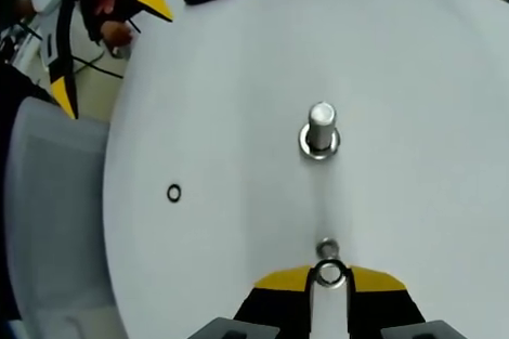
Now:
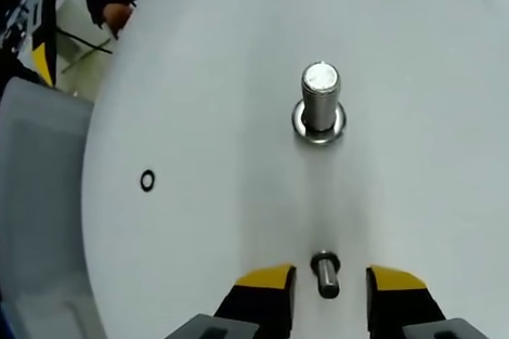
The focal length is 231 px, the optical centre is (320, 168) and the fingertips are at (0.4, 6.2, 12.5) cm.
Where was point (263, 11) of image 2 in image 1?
[264, 42]
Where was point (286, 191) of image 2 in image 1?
[295, 199]
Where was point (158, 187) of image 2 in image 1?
[183, 199]
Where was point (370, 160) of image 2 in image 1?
[360, 170]
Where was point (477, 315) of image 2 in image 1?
[459, 305]
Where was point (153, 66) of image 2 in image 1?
[168, 92]
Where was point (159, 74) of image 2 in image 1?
[175, 99]
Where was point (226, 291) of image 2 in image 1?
[246, 294]
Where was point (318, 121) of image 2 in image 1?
[320, 143]
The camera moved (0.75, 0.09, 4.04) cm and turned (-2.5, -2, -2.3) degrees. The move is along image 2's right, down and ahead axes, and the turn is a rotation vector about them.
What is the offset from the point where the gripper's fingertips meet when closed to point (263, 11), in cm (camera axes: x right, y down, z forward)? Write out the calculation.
Match in image 1: (264, 42)
Lens distortion: too large to triangulate
Depth: about 18.8 cm
Right of the camera: about -5.8 cm
Down from the camera: about -15.9 cm
Offset = (right, down, depth) - fingertips = (-5.8, -15.9, 18.8) - (0.4, 6.2, 12.5) = (-6.2, -22.1, 6.3) cm
Is that point where the fingertips would close? no
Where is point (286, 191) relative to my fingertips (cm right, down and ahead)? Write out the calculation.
Match in image 1: (295, 199)
Lens distortion: small
Without the rotation = (295, 199) rotated by (2.5, 2, 2.3) degrees = (302, 188)
Shift in x = 302 - 286 = 16 px
Pixels from centre = 302 - 320 = -18 px
Depth = (focal length * move right - pixels from centre * move ahead) / shift = (231 * 0.75 - (-18) * 4.04) / 16 = (173.25 - (-72.72)) / 16 = 245.97 / 16 = 15.4 cm
Right of the camera = (x - centre x) * depth / focal length = (286 - 320) * 15.4 / 231 = -2.3 cm
Down from the camera = (y - centre y) * depth / focal length = (191 - 168) * 15.4 / 231 = 1.5 cm
Offset = (right, down, depth) - fingertips = (-2.3, 1.5, 15.4) - (0.4, 6.2, 12.5) = (-2.7, -4.7, 2.9) cm
Is that point where the fingertips would close? no
